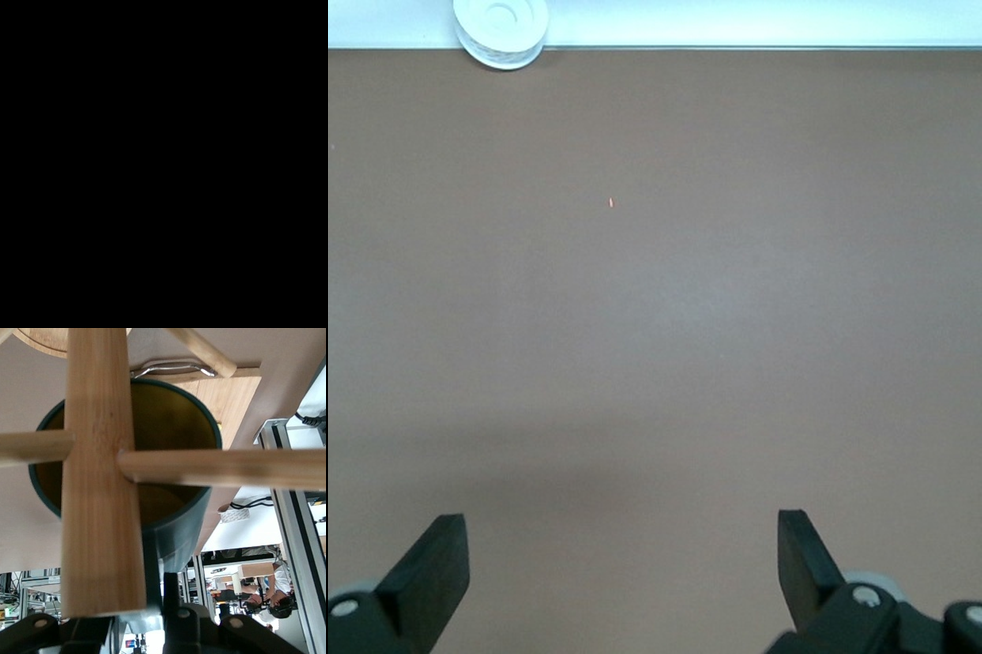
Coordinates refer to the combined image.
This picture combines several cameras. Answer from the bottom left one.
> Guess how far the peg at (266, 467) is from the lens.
3 in
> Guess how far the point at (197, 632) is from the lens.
4 in
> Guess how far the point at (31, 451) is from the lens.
3 in
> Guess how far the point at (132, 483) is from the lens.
4 in
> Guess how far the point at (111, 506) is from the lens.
3 in
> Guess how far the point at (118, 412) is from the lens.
4 in
